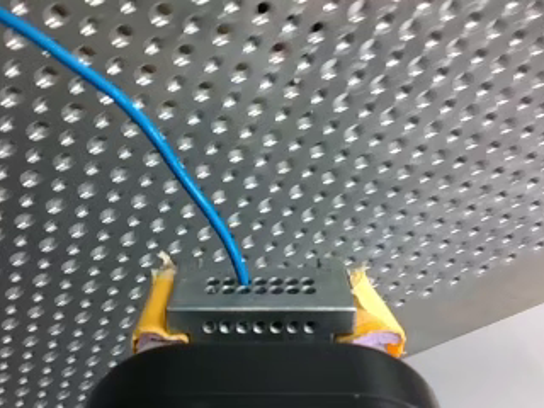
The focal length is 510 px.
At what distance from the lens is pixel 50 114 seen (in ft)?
0.80

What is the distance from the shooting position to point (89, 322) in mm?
331

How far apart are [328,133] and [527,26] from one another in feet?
0.36

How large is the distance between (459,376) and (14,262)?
1.205 ft

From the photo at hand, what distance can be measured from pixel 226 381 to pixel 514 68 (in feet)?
0.84

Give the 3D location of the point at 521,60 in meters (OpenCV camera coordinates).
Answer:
(0.128, -0.074, 0.273)

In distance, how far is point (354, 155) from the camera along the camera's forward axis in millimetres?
289

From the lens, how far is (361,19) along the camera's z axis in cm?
24.5

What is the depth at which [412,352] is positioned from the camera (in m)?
0.41

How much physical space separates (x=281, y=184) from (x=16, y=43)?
150 millimetres

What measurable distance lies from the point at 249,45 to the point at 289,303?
0.541ft

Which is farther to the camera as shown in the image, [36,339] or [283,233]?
[36,339]

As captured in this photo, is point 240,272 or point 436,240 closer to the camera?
point 240,272

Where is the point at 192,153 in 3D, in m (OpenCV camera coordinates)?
(-0.042, -0.027, 0.270)

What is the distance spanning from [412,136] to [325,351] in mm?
224

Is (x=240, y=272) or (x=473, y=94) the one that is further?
(x=473, y=94)

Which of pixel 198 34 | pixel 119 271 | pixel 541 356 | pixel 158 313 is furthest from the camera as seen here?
pixel 541 356

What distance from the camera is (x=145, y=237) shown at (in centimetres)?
29.7

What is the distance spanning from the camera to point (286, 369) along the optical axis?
80 millimetres

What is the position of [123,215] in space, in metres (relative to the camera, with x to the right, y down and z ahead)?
(-0.084, 0.006, 0.285)

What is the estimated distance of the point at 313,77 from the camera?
0.26 m

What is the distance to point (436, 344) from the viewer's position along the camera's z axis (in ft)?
1.35

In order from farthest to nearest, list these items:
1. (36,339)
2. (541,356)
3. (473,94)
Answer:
(541,356) > (36,339) > (473,94)
